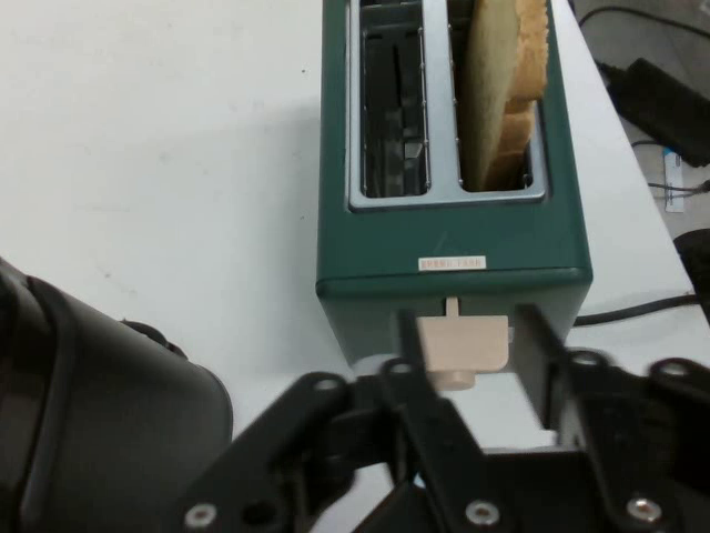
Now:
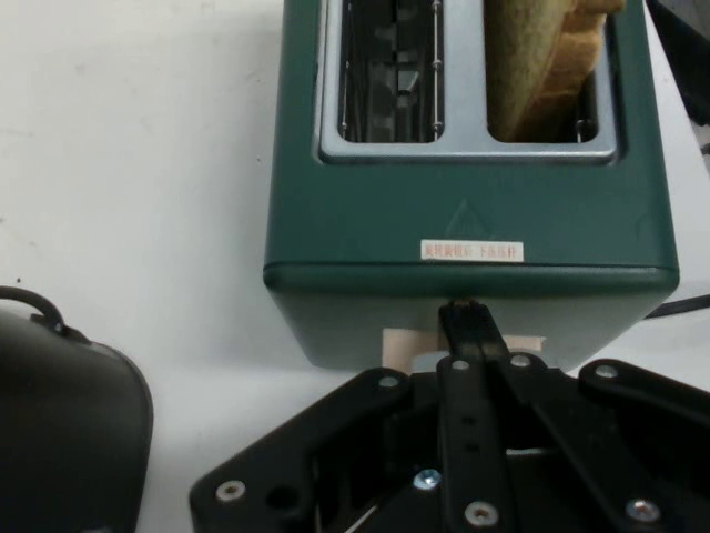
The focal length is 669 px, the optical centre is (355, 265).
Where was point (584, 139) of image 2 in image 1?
[527, 186]
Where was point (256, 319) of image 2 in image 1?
[307, 339]
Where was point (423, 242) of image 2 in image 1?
[419, 259]
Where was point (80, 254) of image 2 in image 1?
[170, 297]
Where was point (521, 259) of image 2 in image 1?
[484, 267]
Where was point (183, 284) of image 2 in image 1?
[249, 315]
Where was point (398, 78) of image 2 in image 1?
[405, 148]
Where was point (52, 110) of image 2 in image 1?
[143, 189]
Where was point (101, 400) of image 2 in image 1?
[199, 397]
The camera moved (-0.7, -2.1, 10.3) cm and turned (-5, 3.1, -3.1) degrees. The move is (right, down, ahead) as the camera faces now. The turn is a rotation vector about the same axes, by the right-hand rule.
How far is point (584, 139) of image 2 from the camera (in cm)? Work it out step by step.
Same point in image 1: (527, 186)
Lens distortion: small
Without the rotation = (527, 186) rotated by (5, -3.1, 3.1) degrees = (497, 136)
Parallax in x = 497 - 584 = -87 px
Pixels from centre = 497 - 355 = 142 px
Depth = (focal length · move right - pixels from centre · move ahead) / parallax = (669 · (-0.7) - 142 · 10.3) / (-87) = (-468.3 - 1462.6) / (-87) = -1930.9 / (-87) = 22.2 cm
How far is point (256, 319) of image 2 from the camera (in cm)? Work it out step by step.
Same point in image 1: (307, 339)
Lens distortion: small
Without the rotation = (307, 339) rotated by (5, -3.1, 3.1) degrees = (268, 277)
Parallax in y = 277 - 319 = -42 px
Pixels from centre = 277 - 265 = 12 px
Depth = (focal length · move down - pixels from centre · move ahead) / parallax = (669 · (-2.1) - 12 · 10.3) / (-42) = (-1404.9 - 123.6) / (-42) = -1528.5 / (-42) = 36.4 cm
